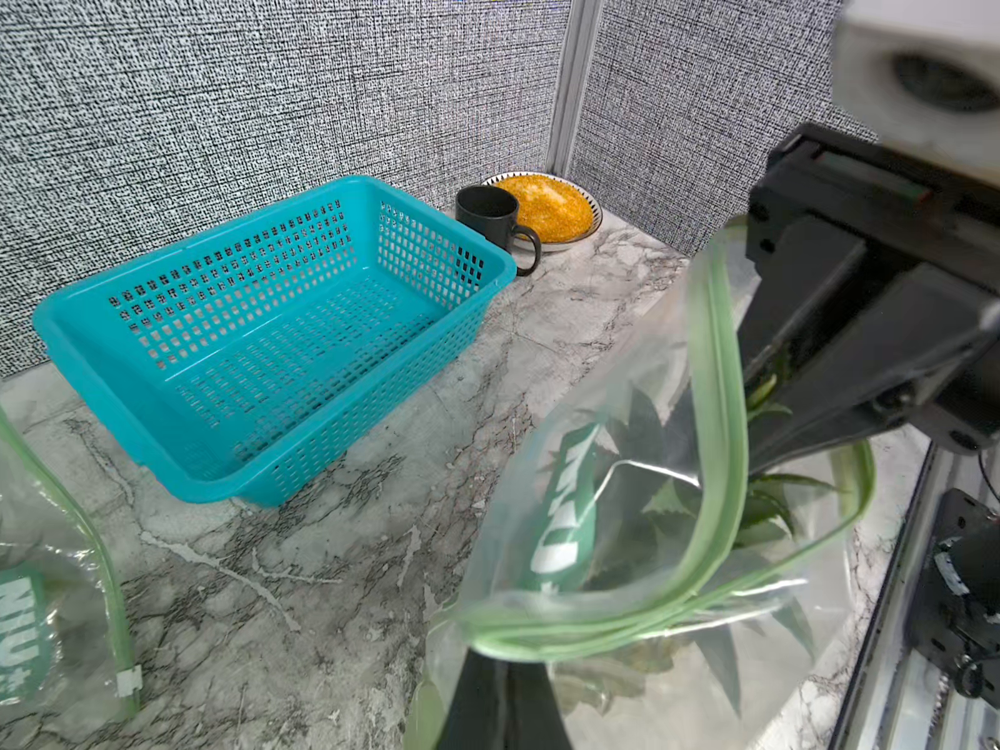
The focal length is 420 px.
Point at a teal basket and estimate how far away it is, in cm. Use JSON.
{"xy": [272, 337], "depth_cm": 47.6}
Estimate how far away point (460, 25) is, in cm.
58.4
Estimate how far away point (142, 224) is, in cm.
47.1
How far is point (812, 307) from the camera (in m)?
0.113
